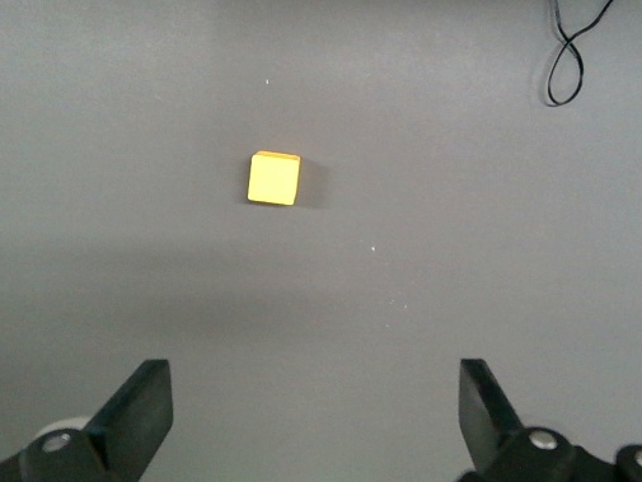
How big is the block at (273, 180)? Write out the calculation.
Actual size ≈ 5.4 cm
Opposite edges: (271, 202), (277, 153)
Size in the image = sqrt((277 - 271)^2 + (202 - 153)^2) = 49 px
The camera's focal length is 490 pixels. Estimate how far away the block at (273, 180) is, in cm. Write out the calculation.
Distance = focal length * actual size / size in the image = 490 * 5.4 / 49 = 54.0 cm
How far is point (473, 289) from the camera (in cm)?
62.5
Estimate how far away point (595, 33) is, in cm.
57.4
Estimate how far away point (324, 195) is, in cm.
59.7
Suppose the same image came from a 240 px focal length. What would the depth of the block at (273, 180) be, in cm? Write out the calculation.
Distance = focal length * actual size / size in the image = 240 * 5.4 / 49 = 26.4 cm
